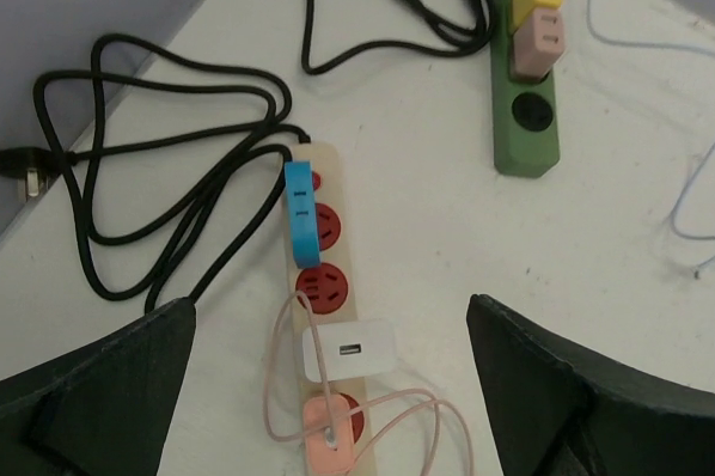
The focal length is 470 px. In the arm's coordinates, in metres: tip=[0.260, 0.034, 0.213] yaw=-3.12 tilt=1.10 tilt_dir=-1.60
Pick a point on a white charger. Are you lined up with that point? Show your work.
White charger: at (359, 347)
Going straight down, the gripper lands at: (316, 323)
Error right in the picture ≈ 0.025 m
Error up in the picture ≈ -0.014 m
Picture right, in the arm's axes = (cos(yaw), sin(yaw)) = (cos(-3.12), sin(-3.12)) = (-1.000, -0.022)
Picture up, in the arm's axes = (-sin(yaw), cos(yaw)) = (0.022, -1.000)
Move = error right × picture right + error up × picture up = 0.025 × (-1.000, -0.022) + (-0.014) × (0.022, -1.000) = (-0.025, 0.013) m
New position = tip + move = (0.260, 0.034) + (-0.025, 0.013) = (0.235, 0.047) m
Distance to move = √((-0.025)² + 0.013²) = 0.028 m
Lined up (within 0.02 m)? 0.028 ≥ 0.02, so no
